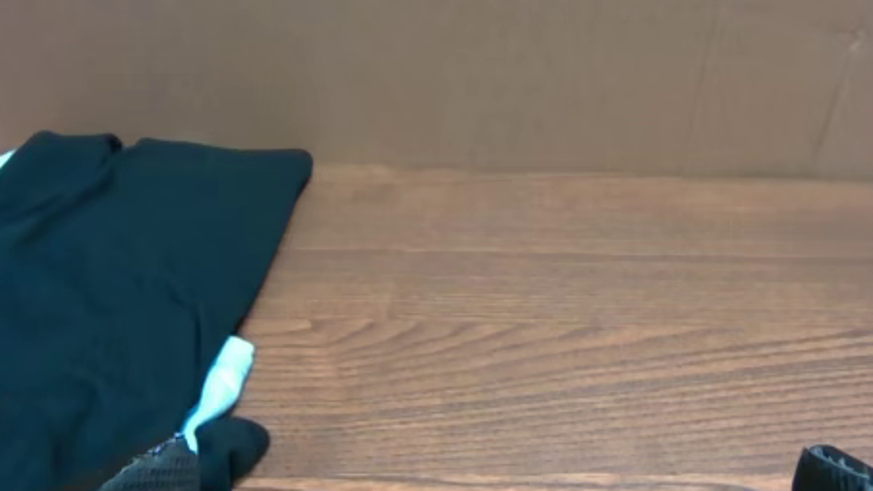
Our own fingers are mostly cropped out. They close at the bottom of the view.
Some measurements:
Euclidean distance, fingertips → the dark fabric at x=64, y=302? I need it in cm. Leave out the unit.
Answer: 34.2
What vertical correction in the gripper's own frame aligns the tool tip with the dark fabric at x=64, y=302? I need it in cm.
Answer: 10.5 down
